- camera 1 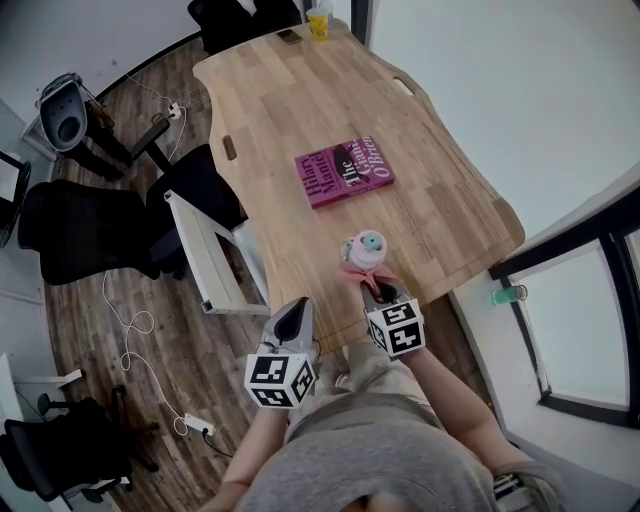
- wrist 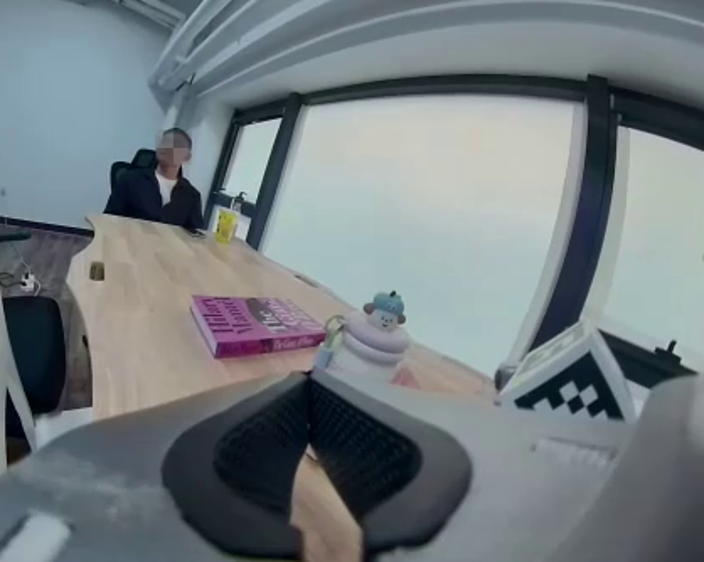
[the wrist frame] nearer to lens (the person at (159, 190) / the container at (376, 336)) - the container
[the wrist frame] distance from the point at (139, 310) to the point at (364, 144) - 125.8 centimeters
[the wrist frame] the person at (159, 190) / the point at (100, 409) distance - 118.5 centimeters
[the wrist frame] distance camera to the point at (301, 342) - 47.1 centimeters
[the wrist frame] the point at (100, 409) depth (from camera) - 17.4 centimeters
